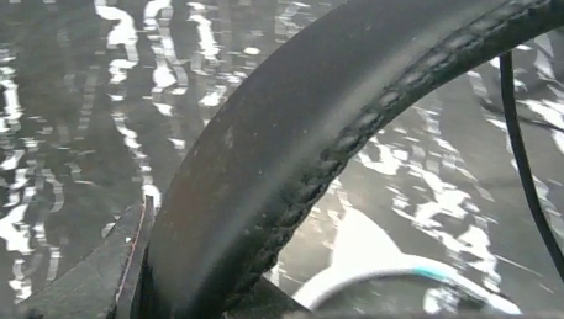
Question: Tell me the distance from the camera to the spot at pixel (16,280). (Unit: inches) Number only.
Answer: 16.4

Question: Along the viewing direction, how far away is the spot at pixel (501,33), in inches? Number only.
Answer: 3.2

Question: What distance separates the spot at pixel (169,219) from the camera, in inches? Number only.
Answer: 3.6

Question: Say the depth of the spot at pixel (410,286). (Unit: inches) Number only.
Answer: 4.0

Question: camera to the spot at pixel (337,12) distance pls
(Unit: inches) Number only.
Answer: 3.7

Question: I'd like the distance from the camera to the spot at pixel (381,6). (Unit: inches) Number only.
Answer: 3.5

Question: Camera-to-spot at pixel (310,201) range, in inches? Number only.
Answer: 3.0

